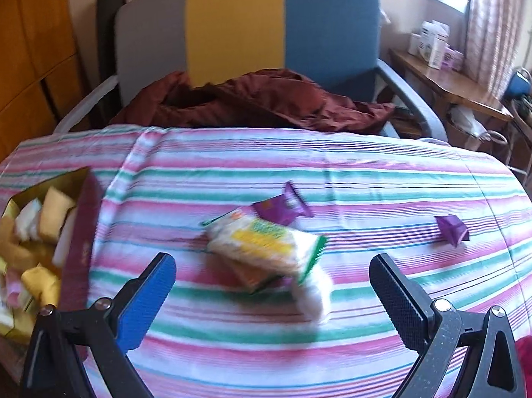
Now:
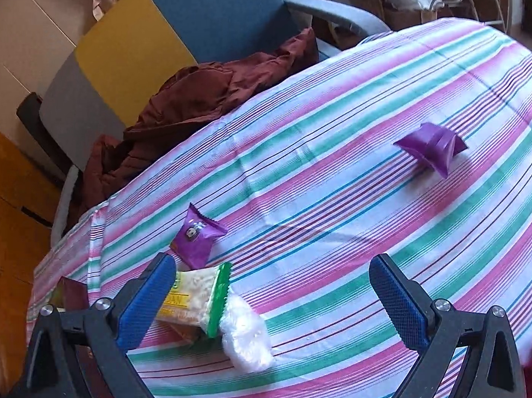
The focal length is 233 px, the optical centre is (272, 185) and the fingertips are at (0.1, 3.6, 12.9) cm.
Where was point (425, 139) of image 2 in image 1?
[452, 223]
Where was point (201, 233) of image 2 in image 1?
[294, 207]
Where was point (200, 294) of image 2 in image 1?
[302, 249]
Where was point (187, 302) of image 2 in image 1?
[288, 251]
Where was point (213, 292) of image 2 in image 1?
[311, 252]
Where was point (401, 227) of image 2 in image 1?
[421, 265]
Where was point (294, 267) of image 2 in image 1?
[353, 261]
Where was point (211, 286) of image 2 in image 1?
[310, 248]
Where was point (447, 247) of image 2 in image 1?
[442, 287]
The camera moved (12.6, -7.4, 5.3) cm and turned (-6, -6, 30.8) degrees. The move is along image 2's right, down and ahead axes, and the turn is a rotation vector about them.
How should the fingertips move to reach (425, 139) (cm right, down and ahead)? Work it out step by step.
In image 1: (452, 223)
Lens distortion: too large to triangulate
Depth ≈ 16.0 cm
Right of the camera ≈ 12.7 cm
Down from the camera ≈ -3.9 cm
From the fingertips = (right, down, depth) - fingertips = (12.7, -3.9, 16.0) - (0.1, 3.6, 12.9) = (12.6, -7.5, 3.1) cm
Would the fingertips close on that exact spot? no
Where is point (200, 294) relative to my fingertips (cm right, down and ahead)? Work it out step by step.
In image 1: (302, 249)
Lens distortion: too large to triangulate
Depth ≈ 15.9 cm
Right of the camera ≈ -5.5 cm
Down from the camera ≈ 8.4 cm
From the fingertips = (right, down, depth) - fingertips = (-5.5, 8.4, 15.9) - (0.1, 3.6, 12.9) = (-5.6, 4.8, 3.0) cm
Would the fingertips close on that exact spot? no
